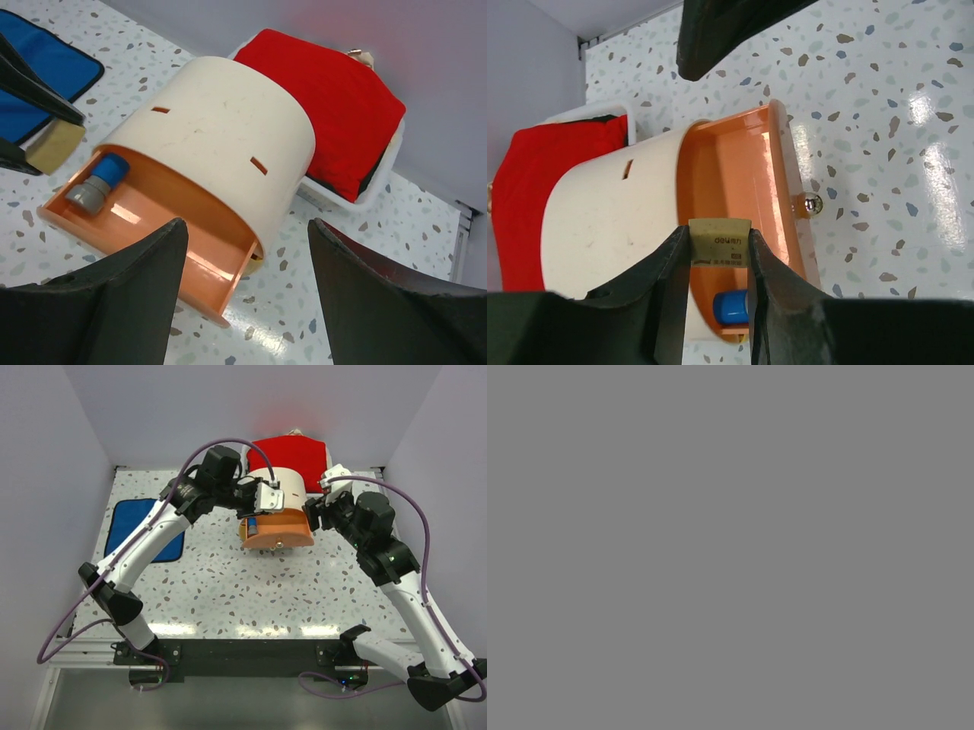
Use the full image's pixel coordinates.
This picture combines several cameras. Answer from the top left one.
Query: Would you say the drawer at pixel column 153, row 220 or the white tray at pixel column 381, row 179 is farther from the camera?
Result: white tray
Query: What's the depth to the eraser at pixel column 56, row 146? Measure in cm. A rough figure will do. Leave out the unit.
Result: 15
Query: point column 282, row 320 further than 100 centimeters from cam
Yes or no?
Result: no
Query: Tell which is farther away: point column 228, row 42 or point column 377, row 36.
Result: point column 228, row 42
Query: What is the distance between the camera and point column 187, row 97? Measure in cm. A rough figure will do. Leave out the unit.
Result: 31
Query: What's the distance from my viewpoint to point column 221, row 33? Measure in cm. A rough figure will do. Leave out the unit.
Result: 65
Query: What depth does the camera see point column 23, row 90 at? Measure in cm. A rough figure will do. Leave out the unit.
Result: 13
Query: Point column 161, row 160 — depth? Measure in cm. A rough figure will do. Leave out the unit.
Result: 26
